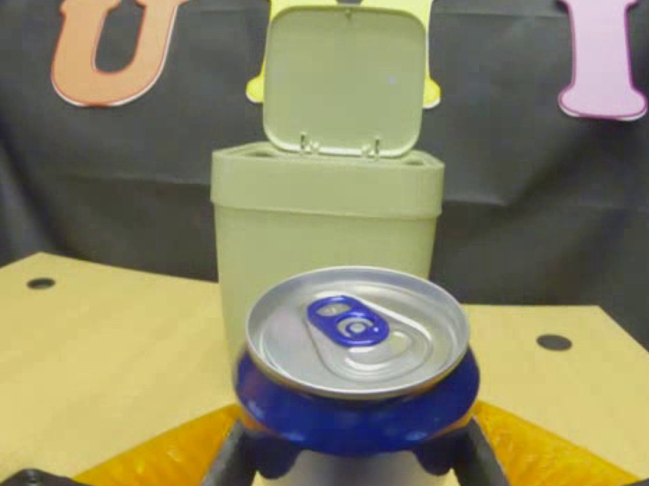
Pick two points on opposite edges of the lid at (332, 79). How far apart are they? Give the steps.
Actual size ≈ 18.8 cm
Endpoints: (265, 77), (424, 84)
Size in pixels = √((424 - 265)² + (84 - 77)²) = 159 px
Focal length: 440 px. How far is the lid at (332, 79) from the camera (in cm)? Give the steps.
Distance from the camera = focal length × actual size / size in pixels = 440 × 18.8 / 159 = 52.0 cm
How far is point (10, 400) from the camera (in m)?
0.330
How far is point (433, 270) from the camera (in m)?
0.757
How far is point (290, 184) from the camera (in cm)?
34.3
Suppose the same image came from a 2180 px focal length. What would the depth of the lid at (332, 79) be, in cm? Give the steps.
Distance from the camera = focal length × actual size / size in pixels = 2180 × 18.8 / 159 = 257.8 cm
